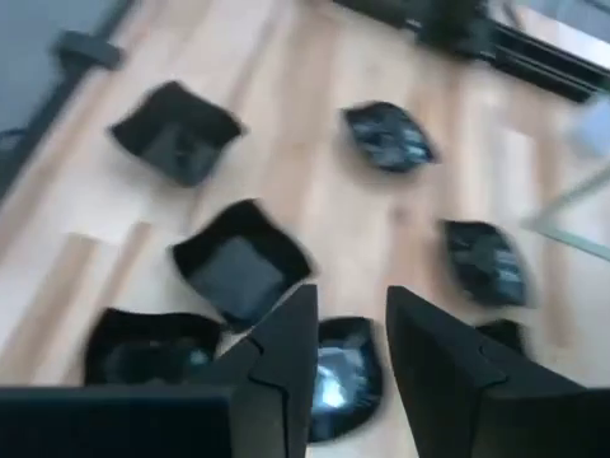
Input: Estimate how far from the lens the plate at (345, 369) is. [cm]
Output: around 31.4 centimeters
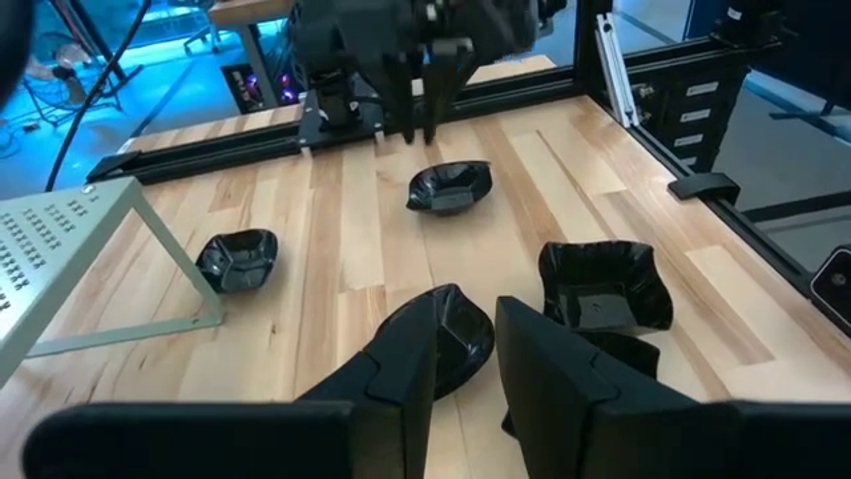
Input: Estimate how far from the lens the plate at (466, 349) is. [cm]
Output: around 30.9 centimeters
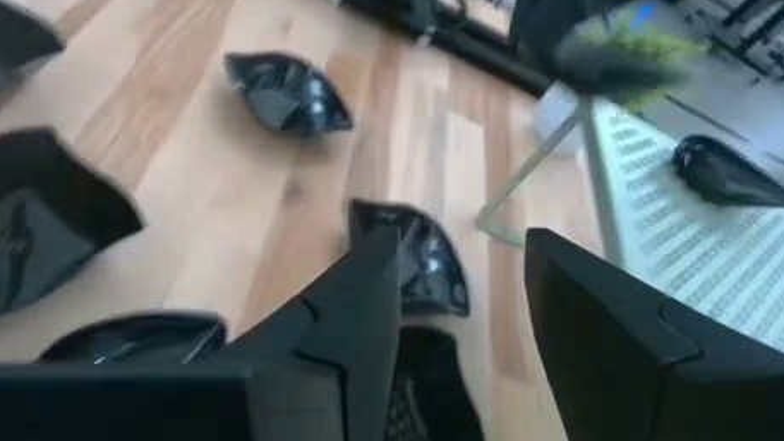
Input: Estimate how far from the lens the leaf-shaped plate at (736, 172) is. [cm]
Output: around 37.8 centimeters
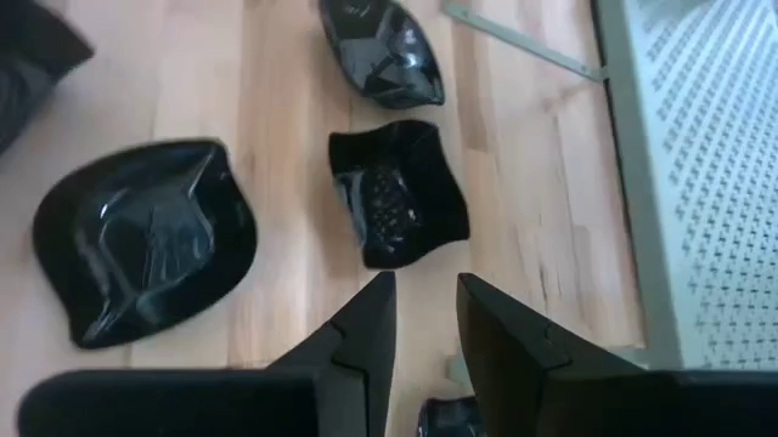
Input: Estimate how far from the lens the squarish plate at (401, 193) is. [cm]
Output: around 26.7 centimeters
